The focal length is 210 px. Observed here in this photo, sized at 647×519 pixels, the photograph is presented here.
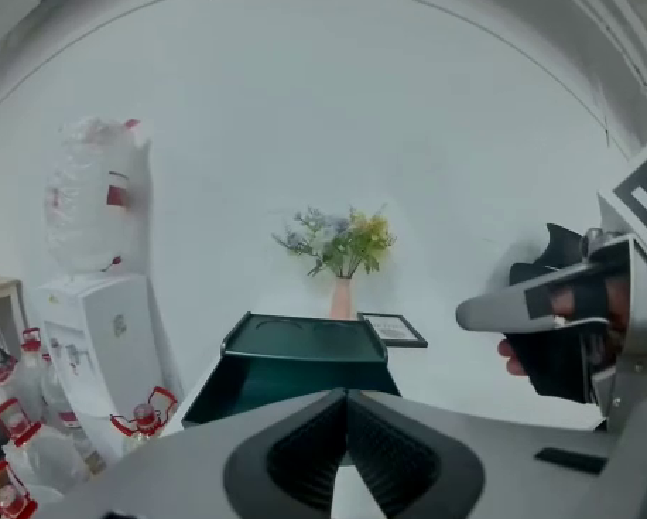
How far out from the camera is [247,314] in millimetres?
383

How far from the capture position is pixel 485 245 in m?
0.696

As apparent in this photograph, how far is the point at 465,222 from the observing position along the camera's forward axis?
68.4 centimetres

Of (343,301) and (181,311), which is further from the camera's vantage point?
(181,311)

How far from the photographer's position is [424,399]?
27.7 centimetres

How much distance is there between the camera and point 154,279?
658 millimetres

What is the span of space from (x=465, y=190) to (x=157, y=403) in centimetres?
123.6

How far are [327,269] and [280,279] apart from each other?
153 millimetres

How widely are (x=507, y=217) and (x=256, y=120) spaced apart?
0.983 metres

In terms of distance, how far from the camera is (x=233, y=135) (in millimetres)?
625

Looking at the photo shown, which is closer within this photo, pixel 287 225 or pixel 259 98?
pixel 287 225

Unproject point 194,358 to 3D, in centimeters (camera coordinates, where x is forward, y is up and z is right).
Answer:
(69.2, -36.1, -49.7)

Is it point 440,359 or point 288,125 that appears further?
point 288,125

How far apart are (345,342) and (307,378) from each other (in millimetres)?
85

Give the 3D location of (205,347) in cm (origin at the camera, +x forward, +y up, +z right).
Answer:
(68.9, -30.9, -43.7)

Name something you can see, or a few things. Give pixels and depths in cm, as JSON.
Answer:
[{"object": "box", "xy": [305, 338], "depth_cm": 33.2}]

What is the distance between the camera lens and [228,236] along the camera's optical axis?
2.158 feet

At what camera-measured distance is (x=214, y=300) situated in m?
0.675
